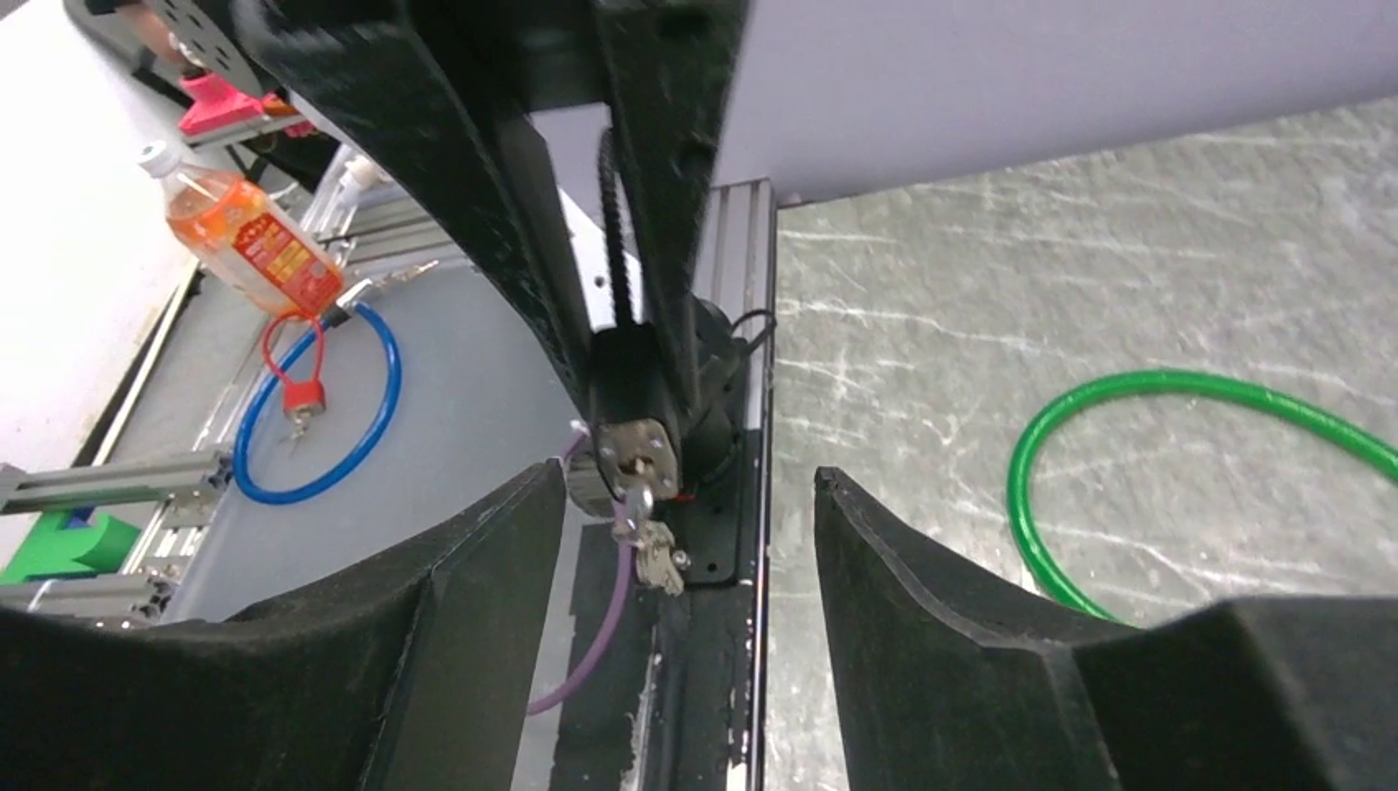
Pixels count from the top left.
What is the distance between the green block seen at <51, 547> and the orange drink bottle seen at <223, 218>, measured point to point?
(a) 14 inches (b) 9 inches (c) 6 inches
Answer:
(a) 14 inches
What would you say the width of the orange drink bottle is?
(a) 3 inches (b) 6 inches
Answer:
(a) 3 inches
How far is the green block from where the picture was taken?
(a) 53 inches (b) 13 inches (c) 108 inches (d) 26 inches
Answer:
(d) 26 inches
